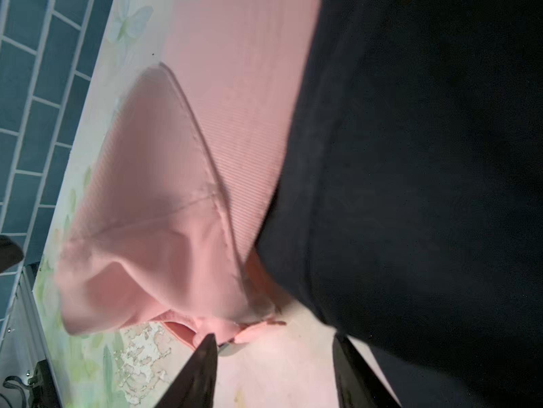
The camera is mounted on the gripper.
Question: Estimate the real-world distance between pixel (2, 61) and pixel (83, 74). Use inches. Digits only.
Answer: 4

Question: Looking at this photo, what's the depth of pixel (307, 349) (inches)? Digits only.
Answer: 6

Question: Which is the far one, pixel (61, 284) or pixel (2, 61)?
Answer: pixel (2, 61)

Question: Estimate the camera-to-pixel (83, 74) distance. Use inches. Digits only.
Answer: 16

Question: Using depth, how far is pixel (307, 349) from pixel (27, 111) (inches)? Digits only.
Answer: 21

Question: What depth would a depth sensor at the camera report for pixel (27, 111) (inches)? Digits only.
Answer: 15

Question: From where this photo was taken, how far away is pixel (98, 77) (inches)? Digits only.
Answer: 14

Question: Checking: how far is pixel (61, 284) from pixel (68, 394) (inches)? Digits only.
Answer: 15

